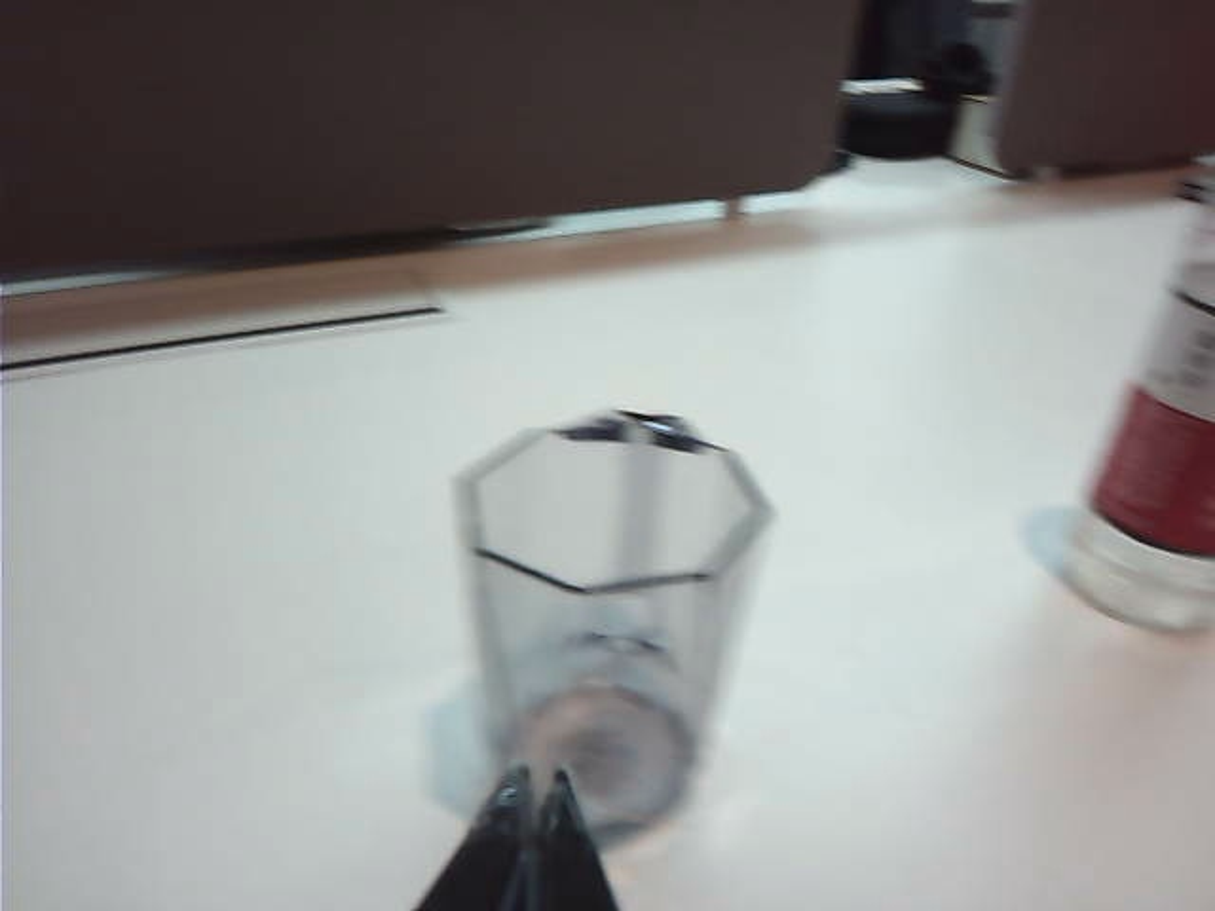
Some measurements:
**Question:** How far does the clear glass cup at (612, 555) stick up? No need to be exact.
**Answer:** 102 millimetres

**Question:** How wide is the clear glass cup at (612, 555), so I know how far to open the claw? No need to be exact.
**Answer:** 67 millimetres

